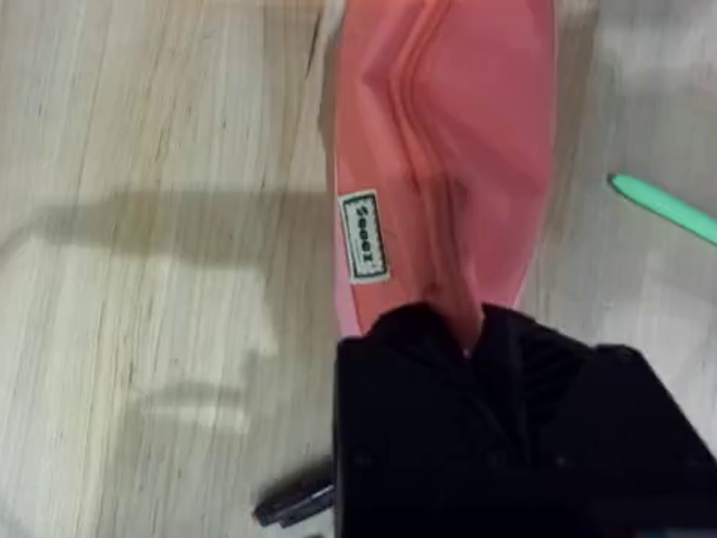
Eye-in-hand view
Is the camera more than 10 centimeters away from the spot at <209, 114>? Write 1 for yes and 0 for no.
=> 1
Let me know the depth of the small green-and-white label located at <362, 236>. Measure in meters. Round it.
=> ~0.20 meters
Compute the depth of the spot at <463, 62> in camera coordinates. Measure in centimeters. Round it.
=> ~21 centimeters
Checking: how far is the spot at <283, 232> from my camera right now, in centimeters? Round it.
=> ~25 centimeters
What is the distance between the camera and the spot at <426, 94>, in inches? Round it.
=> ~8 inches
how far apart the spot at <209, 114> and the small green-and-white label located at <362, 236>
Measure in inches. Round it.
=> ~4 inches
